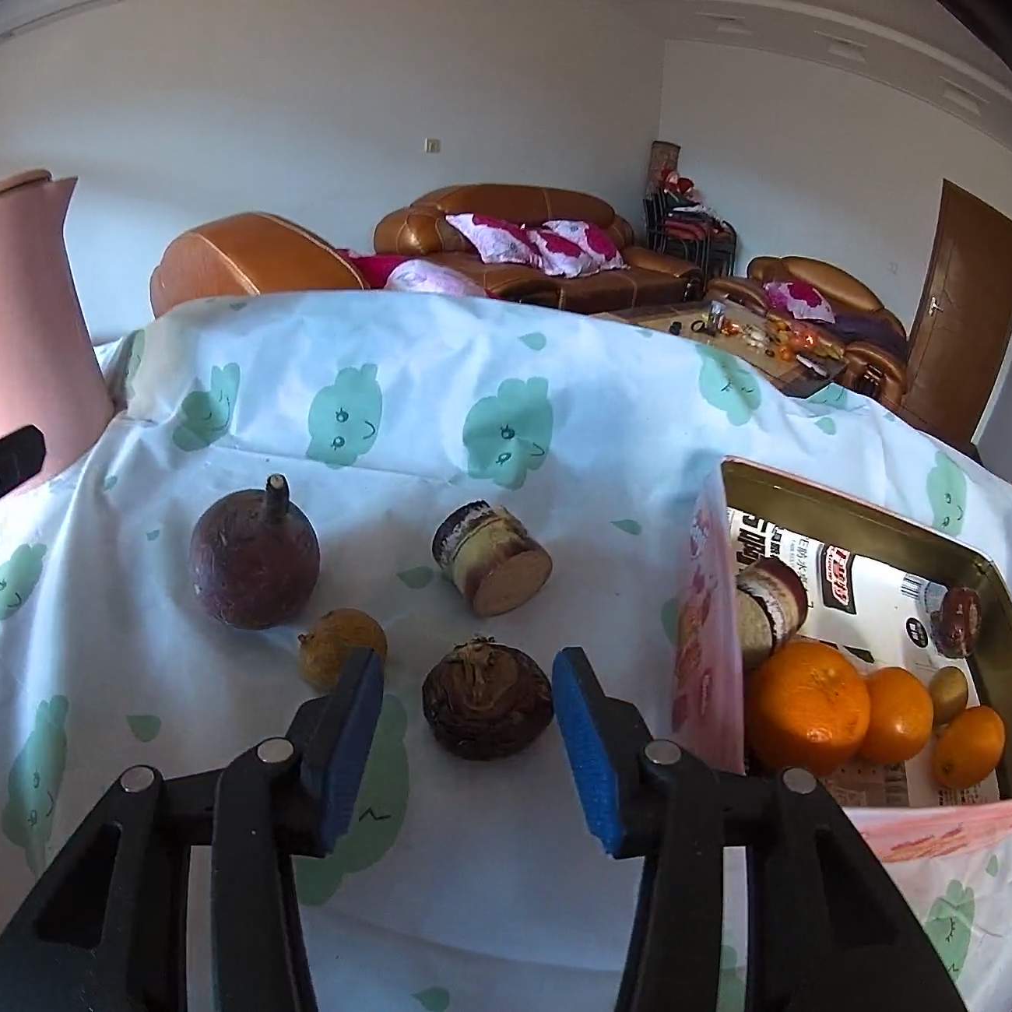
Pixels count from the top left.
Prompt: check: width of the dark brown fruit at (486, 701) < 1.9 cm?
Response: no

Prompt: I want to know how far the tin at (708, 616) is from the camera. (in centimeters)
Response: 13.7

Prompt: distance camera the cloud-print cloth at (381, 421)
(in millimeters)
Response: 247

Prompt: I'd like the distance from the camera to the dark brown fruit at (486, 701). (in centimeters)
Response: 12.8

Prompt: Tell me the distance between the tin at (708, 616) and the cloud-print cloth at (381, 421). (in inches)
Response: 7.3

